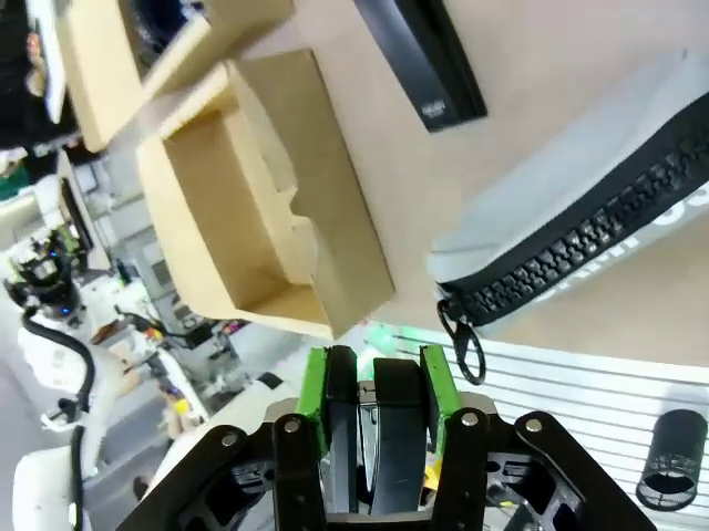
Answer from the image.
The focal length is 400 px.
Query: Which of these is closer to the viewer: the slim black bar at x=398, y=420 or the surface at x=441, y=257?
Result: the slim black bar at x=398, y=420
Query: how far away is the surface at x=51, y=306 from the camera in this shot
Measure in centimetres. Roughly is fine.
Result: around 52cm
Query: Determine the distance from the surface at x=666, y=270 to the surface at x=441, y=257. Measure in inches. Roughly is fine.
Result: around 6in
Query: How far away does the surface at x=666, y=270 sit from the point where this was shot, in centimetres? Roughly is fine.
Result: around 20cm
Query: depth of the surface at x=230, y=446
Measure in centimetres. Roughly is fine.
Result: around 10cm
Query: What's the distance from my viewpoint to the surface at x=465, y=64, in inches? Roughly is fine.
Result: around 9in
